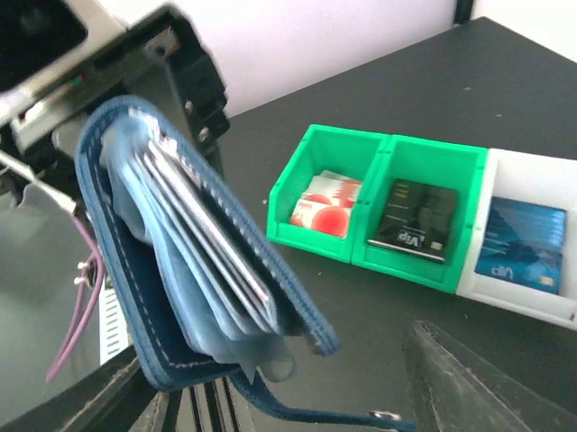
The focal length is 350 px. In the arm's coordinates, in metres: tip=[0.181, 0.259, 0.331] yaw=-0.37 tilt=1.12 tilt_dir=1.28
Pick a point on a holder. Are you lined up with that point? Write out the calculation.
Holder: pixel (180, 261)
Where the gripper would land if it went straight down: (295, 339)
Error right in the picture ~ -0.018 m
Error up in the picture ~ 0.006 m
Picture right, in the arm's axes = (cos(yaw), sin(yaw)) = (cos(-0.37), sin(-0.37)) = (0.932, -0.362)
Picture up, in the arm's axes = (-sin(yaw), cos(yaw)) = (0.362, 0.932)
Move = error right * picture right + error up * picture up = -0.018 * (0.932, -0.362) + 0.006 * (0.362, 0.932) = (-0.015, 0.012) m
Target = tip + move = (0.181, 0.259) + (-0.015, 0.012) = (0.166, 0.271) m
Distance to move = sqrt((-0.015)**2 + 0.012**2) = 0.019 m
Lined up (within 0.02 m)? 0.019 < 0.02, so yes
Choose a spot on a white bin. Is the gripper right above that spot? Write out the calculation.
White bin: pixel (532, 297)
Where the gripper would land if it went straight down: (295, 339)
Error right in the picture ~ 0.196 m
Error up in the picture ~ 0.120 m
Picture right, in the arm's axes = (cos(yaw), sin(yaw)) = (cos(-0.37), sin(-0.37)) = (0.932, -0.362)
Picture up, in the arm's axes = (-sin(yaw), cos(yaw)) = (0.362, 0.932)
Move = error right * picture right + error up * picture up = 0.196 * (0.932, -0.362) + 0.120 * (0.362, 0.932) = (0.226, 0.041) m
Target = tip + move = (0.181, 0.259) + (0.226, 0.041) = (0.407, 0.300) m
Distance to move = sqrt(0.226**2 + 0.041**2) = 0.230 m
Lined up (within 0.02 m)? 0.230 >= 0.02, so no
